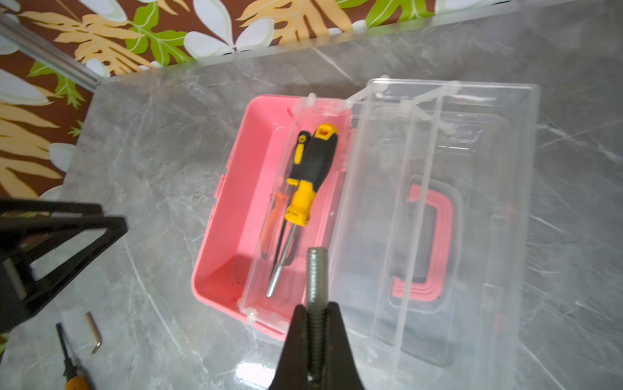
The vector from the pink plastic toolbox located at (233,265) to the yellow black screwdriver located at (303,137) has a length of 214 millimeters.
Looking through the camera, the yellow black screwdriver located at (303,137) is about 257 millimeters away.
